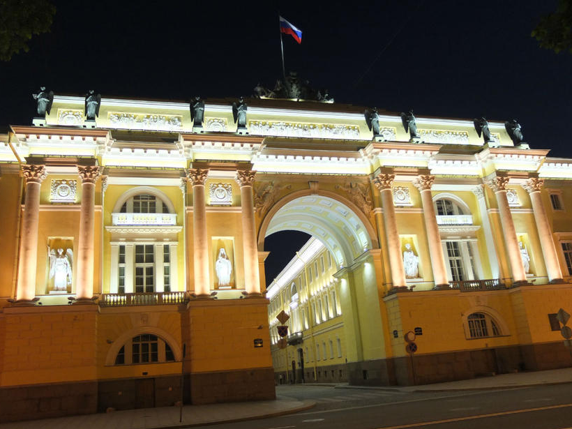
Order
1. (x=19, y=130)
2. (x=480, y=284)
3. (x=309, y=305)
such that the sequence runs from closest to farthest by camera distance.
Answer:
(x=19, y=130) < (x=480, y=284) < (x=309, y=305)

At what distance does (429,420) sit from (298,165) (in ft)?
71.4

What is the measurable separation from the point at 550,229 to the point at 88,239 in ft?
98.2

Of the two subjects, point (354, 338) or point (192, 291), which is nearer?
point (192, 291)

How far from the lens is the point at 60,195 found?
1085 inches

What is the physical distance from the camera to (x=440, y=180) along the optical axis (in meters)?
34.7

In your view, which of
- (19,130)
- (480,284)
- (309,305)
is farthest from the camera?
(309,305)

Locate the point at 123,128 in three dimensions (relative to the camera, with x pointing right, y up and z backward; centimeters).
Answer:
(-971, 518, -3018)

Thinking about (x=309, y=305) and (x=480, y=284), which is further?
(x=309, y=305)

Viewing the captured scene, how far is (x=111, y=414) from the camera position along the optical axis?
22.8 meters

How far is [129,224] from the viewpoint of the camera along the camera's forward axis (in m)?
28.8

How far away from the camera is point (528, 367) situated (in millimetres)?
31349

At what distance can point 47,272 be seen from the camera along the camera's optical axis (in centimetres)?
2608

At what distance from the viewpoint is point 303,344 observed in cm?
5778

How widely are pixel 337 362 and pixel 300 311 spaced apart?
14.4 meters

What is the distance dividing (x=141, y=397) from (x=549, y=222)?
2944 cm

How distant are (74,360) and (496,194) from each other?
91.3ft

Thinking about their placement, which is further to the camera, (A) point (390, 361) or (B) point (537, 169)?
(B) point (537, 169)

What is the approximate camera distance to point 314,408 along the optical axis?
66.9ft

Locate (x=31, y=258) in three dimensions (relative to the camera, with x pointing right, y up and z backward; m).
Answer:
(-12.92, -2.23, -25.45)

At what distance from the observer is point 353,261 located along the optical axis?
35.7m

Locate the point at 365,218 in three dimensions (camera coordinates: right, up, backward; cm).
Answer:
(511, -27, -3255)

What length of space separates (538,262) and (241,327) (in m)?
20.8
